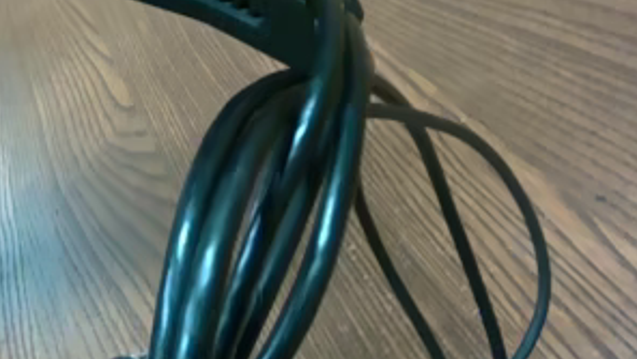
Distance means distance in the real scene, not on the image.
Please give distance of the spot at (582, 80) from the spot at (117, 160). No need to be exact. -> about 30 cm
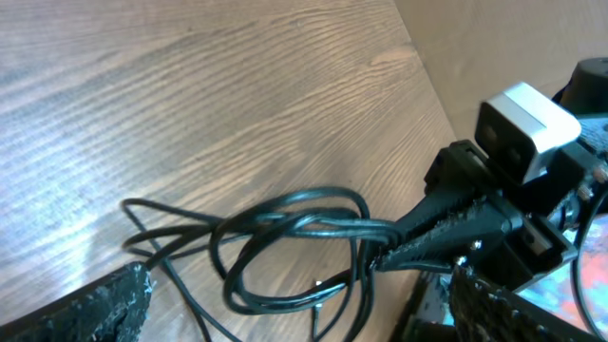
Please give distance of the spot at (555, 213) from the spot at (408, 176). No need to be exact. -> about 40 cm
